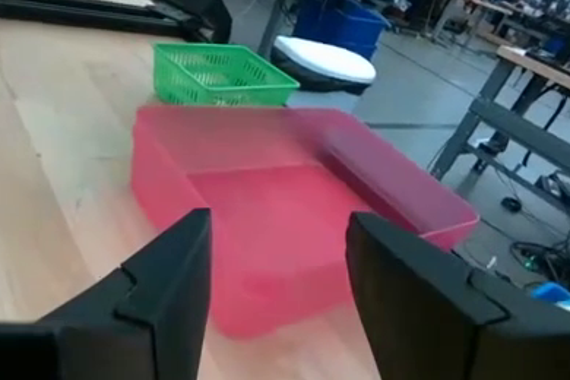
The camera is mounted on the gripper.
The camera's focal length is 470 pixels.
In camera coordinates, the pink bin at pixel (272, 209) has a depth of 16.8 inches.
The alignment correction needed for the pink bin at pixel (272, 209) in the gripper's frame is 1.0 inches to the right and 5.8 inches down.
